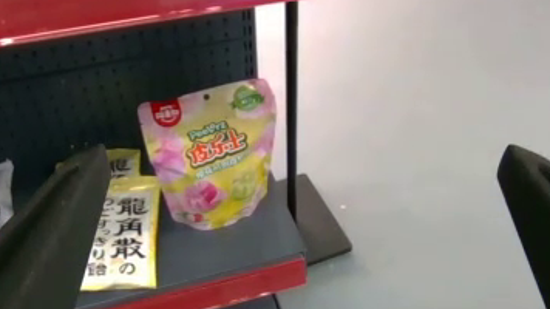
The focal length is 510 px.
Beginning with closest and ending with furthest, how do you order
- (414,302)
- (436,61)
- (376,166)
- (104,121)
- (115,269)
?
(115,269), (104,121), (414,302), (376,166), (436,61)

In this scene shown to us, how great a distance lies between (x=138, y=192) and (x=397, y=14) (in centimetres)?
167.5

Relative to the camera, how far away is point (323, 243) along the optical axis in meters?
1.320

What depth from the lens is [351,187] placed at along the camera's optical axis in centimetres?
148.9

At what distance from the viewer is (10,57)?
27.44 inches

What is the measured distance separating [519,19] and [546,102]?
0.524 metres

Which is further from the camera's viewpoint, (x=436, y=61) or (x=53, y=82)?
(x=436, y=61)

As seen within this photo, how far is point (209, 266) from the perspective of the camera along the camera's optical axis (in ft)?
2.243

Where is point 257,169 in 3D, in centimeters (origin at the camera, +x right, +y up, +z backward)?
(-2.4, -2.2, -71.4)

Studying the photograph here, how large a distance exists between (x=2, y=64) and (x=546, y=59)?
1.921 m

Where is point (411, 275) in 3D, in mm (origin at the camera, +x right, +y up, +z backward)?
(347, -309, -1278)

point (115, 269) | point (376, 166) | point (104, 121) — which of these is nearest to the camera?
point (115, 269)

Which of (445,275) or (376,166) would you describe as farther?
(376,166)

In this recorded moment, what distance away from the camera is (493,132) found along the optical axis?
5.531ft

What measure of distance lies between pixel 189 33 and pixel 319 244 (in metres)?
0.733

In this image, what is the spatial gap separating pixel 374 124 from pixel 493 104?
0.444 m

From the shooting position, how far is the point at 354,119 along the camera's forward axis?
5.573ft

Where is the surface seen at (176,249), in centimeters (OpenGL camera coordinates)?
(-13.6, -13.4, -70.2)

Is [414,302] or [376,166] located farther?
[376,166]

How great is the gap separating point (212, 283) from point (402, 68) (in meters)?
1.426

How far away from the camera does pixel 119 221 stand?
70.9 cm

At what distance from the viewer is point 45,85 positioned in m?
0.739

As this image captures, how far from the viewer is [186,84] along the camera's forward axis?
810 millimetres
